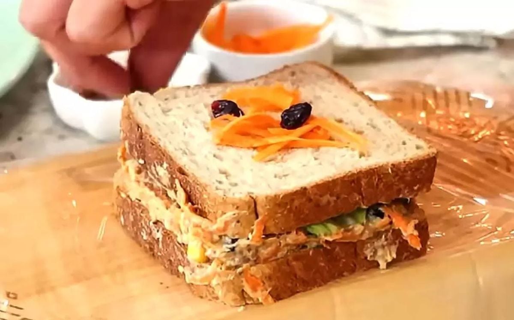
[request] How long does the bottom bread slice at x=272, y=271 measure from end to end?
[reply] I'd put the bottom bread slice at x=272, y=271 at 12.9 cm.
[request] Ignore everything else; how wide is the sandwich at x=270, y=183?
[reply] Around 10.2 cm across.
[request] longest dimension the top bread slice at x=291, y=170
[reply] It measures roughly 13.9 cm.
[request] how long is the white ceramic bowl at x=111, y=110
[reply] My estimate is 8.4 cm.
